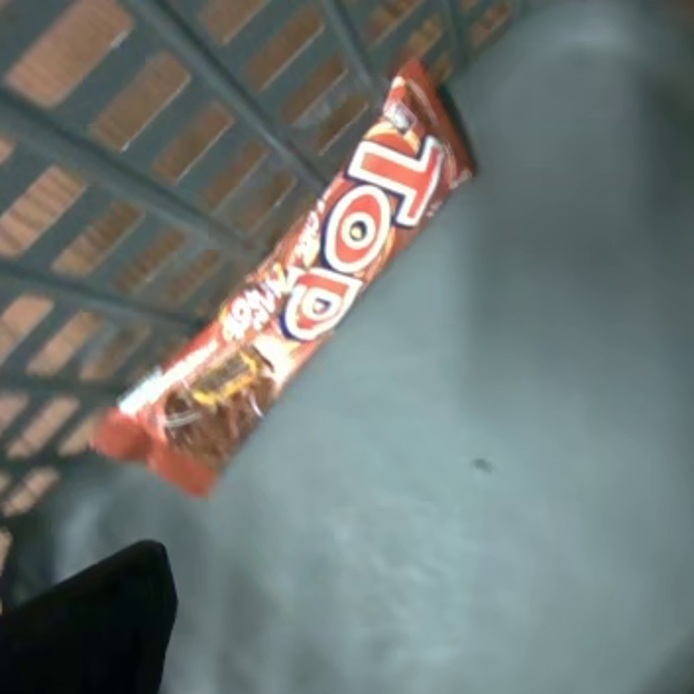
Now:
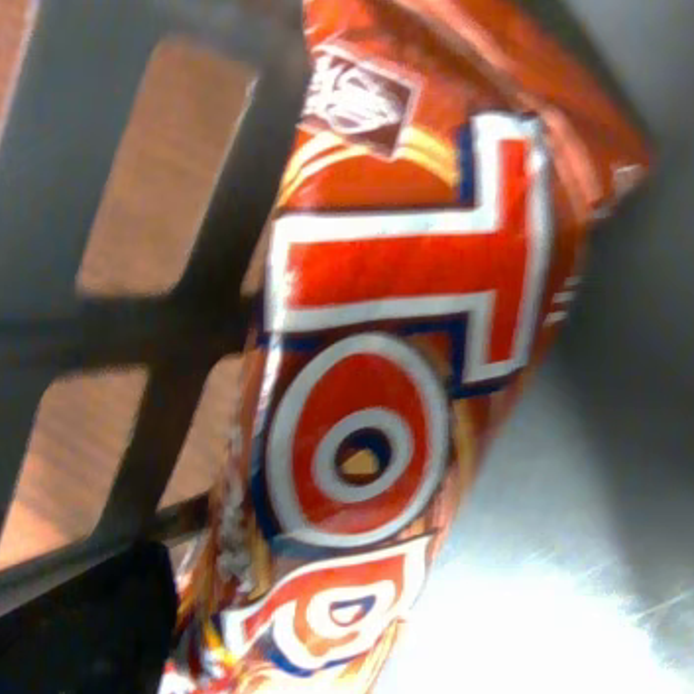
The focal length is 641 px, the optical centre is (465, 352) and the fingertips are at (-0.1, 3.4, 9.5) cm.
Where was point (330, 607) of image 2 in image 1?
[315, 299]
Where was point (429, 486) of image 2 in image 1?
[372, 255]
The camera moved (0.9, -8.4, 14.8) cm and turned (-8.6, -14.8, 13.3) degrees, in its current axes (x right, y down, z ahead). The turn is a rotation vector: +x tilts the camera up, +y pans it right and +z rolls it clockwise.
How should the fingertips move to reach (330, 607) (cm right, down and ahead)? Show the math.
Match in image 1: (315, 299)
Lens distortion: small
With the camera's turn undone = (315, 299) rotated by (8.6, 14.8, -13.3) degrees = (462, 220)
Disparity in y = 220 − 607 = -387 px
Pixels from centre = 220 − 352 = -132 px
Depth = (focal length × move down − pixels from centre × move ahead) ÷ disparity = (641 × (-8.4) − (-132) × 14.8) ÷ (-387) = (-5384.4 − (-1953.6)) ÷ (-387) = -3430.8 ÷ (-387) = 8.9 cm
Right of the camera = (x − centre x) × depth ÷ focal length = (330 − 465) × 8.9 ÷ 641 = -1.9 cm
Down from the camera = (y − centre y) × depth ÷ focal length = (607 − 352) × 8.9 ÷ 641 = 3.5 cm
Offset = (right, down, depth) − fingertips = (-1.9, 3.5, 8.9) − (-0.1, 3.4, 9.5) = (-1.8, 0.1, -0.6) cm
Between the fingers? yes
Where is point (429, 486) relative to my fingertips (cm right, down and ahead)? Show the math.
Match in image 1: (372, 255)
Lens distortion: small
With the camera's turn undone = (372, 255) rotated by (8.6, 14.8, -13.3) degrees = (505, 161)
Disparity in y = 161 − 486 = -325 px
Pixels from centre = 161 − 352 = -191 px
Depth = (focal length × move down − pixels from centre × move ahead) ÷ disparity = (641 × (-8.4) − (-191) × 14.8) ÷ (-325) = (-5384.4 − (-2826.8)) ÷ (-325) = -2557.6 ÷ (-325) = 7.9 cm
Right of the camera = (x − centre x) × depth ÷ focal length = (429 − 465) × 7.9 ÷ 641 = -0.4 cm
Down from the camera = (y − centre y) × depth ÷ focal length = (486 − 352) × 7.9 ÷ 641 = 1.7 cm
Offset = (right, down, depth) − fingertips = (-0.4, 1.7, 7.9) − (-0.1, 3.4, 9.5) = (-0.3, -1.7, -1.6) cm
Between the fingers? no
